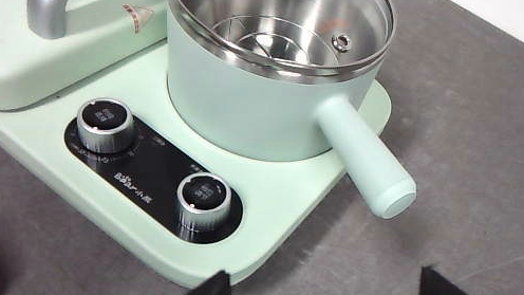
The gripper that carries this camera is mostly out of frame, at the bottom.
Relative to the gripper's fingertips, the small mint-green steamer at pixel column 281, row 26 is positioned 3cm to the left, 4cm up and 28cm forward.
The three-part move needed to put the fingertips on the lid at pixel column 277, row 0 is 4cm to the left, 6cm up and 27cm forward.
